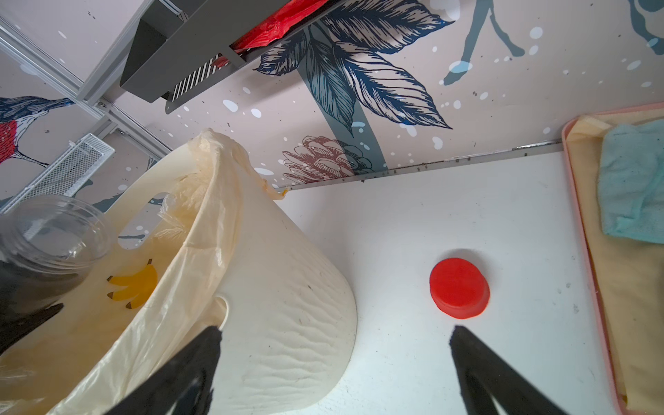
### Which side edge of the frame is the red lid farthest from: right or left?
left

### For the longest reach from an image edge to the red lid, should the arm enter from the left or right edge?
left

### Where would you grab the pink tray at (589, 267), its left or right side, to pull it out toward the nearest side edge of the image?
right

